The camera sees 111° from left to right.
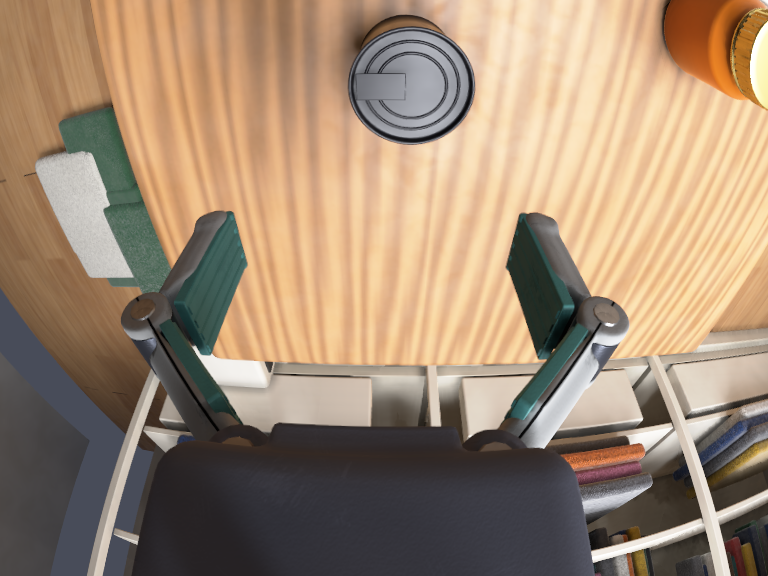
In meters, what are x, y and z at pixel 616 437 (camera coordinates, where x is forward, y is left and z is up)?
(1.214, -0.860, -0.553)

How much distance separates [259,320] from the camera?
1.349ft

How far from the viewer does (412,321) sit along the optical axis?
1.338 feet

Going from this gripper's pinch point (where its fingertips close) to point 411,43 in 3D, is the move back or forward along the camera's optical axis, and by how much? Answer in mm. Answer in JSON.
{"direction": "forward", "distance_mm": 24}

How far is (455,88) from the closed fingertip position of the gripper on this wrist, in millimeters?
97

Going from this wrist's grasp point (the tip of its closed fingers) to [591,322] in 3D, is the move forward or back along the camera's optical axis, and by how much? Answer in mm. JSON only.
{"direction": "back", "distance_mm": 45}

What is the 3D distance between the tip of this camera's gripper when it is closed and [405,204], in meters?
0.183

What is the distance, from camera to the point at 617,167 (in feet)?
0.905

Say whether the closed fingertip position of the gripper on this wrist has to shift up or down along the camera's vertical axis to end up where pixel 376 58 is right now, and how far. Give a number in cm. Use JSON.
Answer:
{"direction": "up", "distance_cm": 9.0}

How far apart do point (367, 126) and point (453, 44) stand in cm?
5.9

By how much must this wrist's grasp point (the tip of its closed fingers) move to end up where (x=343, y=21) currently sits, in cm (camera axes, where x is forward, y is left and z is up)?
(7.6, 2.3, 15.2)

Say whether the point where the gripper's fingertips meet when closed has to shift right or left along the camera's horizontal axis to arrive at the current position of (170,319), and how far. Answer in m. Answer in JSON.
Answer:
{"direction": "left", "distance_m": 0.052}

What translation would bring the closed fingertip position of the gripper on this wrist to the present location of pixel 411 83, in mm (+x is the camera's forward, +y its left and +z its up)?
(38, -16, 81)

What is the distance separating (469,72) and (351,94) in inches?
2.28

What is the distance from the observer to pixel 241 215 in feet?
1.042

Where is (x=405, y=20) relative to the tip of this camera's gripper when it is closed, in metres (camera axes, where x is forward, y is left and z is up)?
(0.046, -0.015, 0.128)

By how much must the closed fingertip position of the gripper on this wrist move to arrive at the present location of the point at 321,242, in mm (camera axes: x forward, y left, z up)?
(203, 51, 22)

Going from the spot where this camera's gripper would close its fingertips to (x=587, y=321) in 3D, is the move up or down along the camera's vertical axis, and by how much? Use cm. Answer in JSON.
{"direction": "down", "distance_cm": 2.6}

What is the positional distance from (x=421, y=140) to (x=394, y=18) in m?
0.088

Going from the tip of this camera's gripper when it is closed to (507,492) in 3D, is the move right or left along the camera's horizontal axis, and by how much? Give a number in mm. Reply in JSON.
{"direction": "right", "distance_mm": 21}
